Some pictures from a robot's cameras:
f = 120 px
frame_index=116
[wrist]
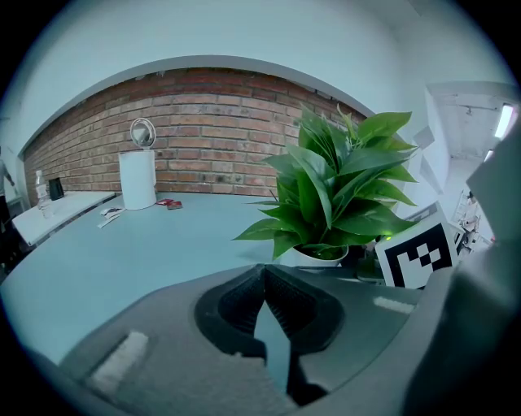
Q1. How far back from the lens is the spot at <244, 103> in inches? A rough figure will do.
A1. 20in.

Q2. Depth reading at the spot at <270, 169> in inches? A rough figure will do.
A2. 26in.

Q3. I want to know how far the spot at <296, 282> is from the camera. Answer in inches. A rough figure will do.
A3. 3in.

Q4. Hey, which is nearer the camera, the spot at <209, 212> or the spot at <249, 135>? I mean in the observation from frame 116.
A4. The spot at <209, 212>.

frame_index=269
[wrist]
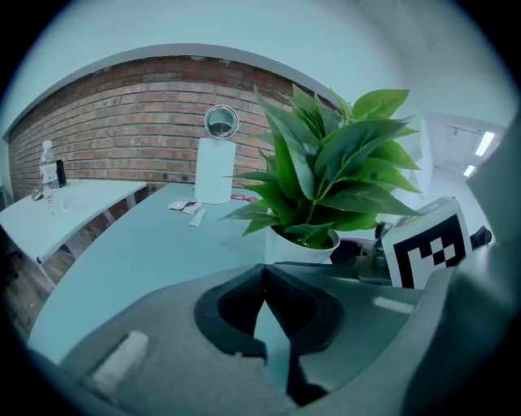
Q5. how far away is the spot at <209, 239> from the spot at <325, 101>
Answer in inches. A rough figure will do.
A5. 38in.

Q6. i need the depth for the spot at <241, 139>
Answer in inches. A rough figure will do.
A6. 23in.

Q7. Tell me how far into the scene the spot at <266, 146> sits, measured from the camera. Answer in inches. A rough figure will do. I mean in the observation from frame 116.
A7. 24in.

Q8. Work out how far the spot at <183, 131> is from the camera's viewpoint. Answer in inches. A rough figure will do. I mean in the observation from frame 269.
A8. 19in.

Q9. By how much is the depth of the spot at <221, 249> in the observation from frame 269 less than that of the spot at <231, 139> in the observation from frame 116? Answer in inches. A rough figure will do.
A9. 13in.

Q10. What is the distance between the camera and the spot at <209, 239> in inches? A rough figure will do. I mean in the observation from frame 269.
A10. 10in.

